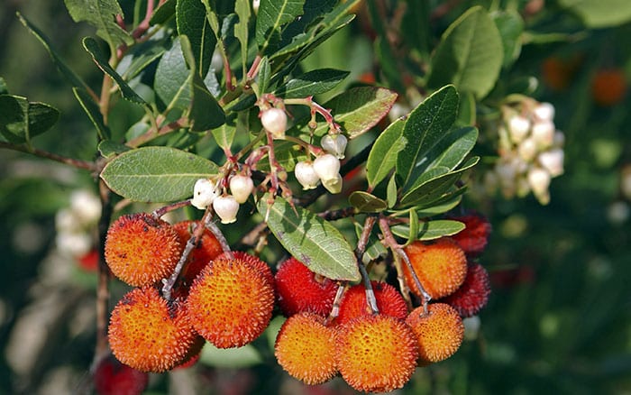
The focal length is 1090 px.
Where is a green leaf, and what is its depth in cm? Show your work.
Pixel: (156, 174)
Opposite edges: (101, 177), (216, 170)
Size in pixels = √((216 − 101)² + (177 − 170)²) = 115 px
Physical size ≈ 2.7 cm
Distance = focal length × physical size / size in pixels = 1090 × 2.7 / 115 = 25.6 cm
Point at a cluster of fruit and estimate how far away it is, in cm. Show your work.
Pixel: (300, 294)
Opposite edges: (124, 297), (476, 313)
Size in pixels = √((476 − 124)² + (313 − 297)²) = 352 px
Physical size ≈ 8.2 cm
Distance = focal length × physical size / size in pixels = 1090 × 8.2 / 352 = 25.4 cm
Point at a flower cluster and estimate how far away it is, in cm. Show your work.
Pixel: (527, 151)
Opposite edges: (521, 196), (534, 99)
Size in pixels = √((534 − 521)² + (196 − 99)²) = 98 px
Physical size ≈ 3.1 cm
Distance = focal length × physical size / size in pixels = 1090 × 3.1 / 98 = 34.5 cm
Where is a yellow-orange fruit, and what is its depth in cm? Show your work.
Pixel: (230, 302)
Opposite edges: (226, 347), (234, 258)
Size in pixels = √((234 − 226)² + (347 − 258)²) = 89 px
Physical size ≈ 2.0 cm
Distance = focal length × physical size / size in pixels = 1090 × 2.0 / 89 = 24.5 cm
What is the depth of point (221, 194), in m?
0.251
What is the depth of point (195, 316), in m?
0.250
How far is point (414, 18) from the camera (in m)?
0.348
